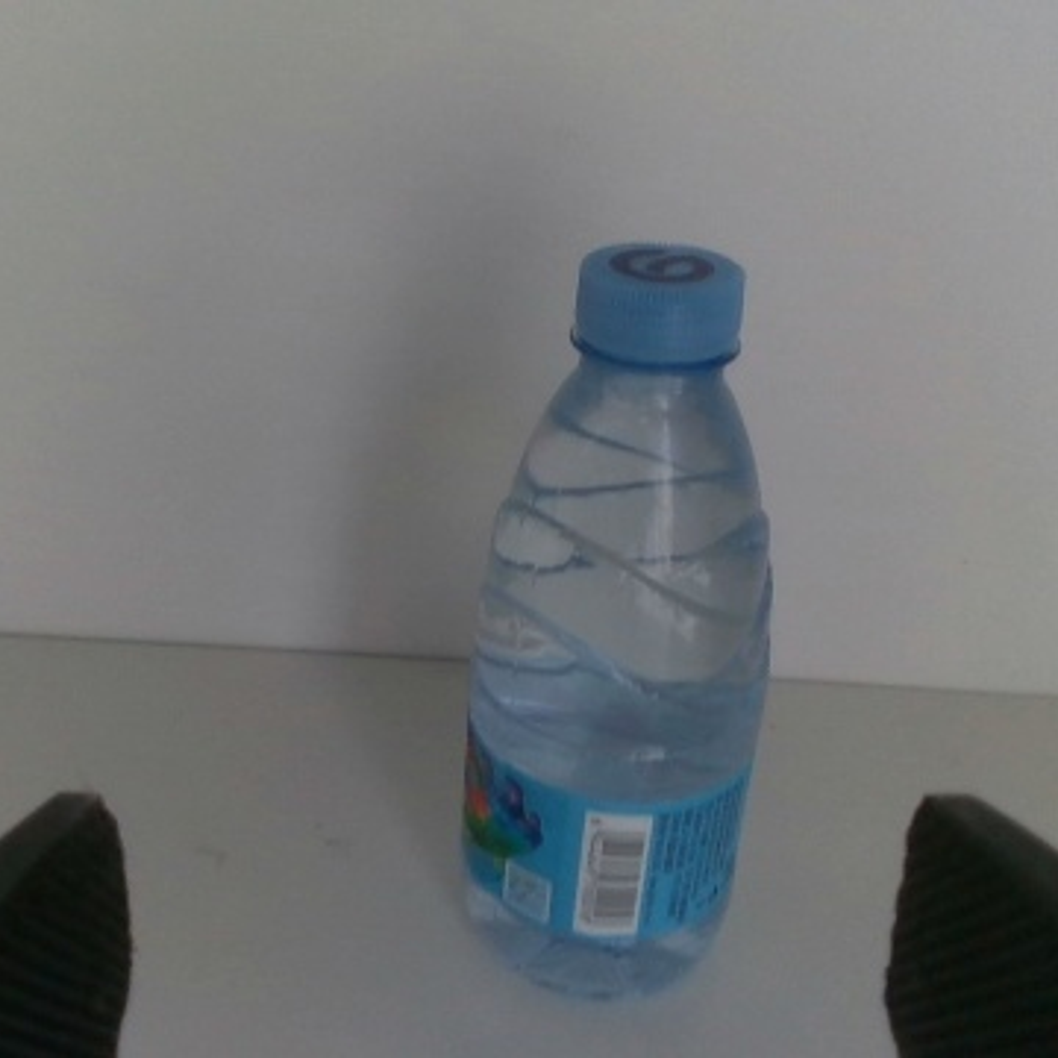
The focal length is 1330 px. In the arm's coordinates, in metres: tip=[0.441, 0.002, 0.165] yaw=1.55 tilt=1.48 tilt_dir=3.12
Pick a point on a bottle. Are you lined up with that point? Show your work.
Bottle: pixel (639, 662)
Where the gripper would land if lowered vertically: below the image
Offset right in the image ≈ 0.036 m
Offset up in the image ≈ 0.142 m
Image right, in the arm's axes = (cos(yaw), sin(yaw)) = (cos(1.55), sin(1.55)) = (0.021, 1.000)
Image up, in the arm's axes = (-sin(yaw), cos(yaw)) = (-1.000, 0.021)
Move = offset right × image right + offset up × image up = 0.036 × (0.021, 1.000) + 0.142 × (-1.000, 0.021) = (-0.141, 0.039) m
Goal = tip + move = (0.441, 0.002) + (-0.141, 0.039) = (0.300, 0.041) m
Length of the move = √((-0.141)² + 0.039²) = 0.146 m
Lined up (within 0.02 m)? 0.146 ≥ 0.02, so no
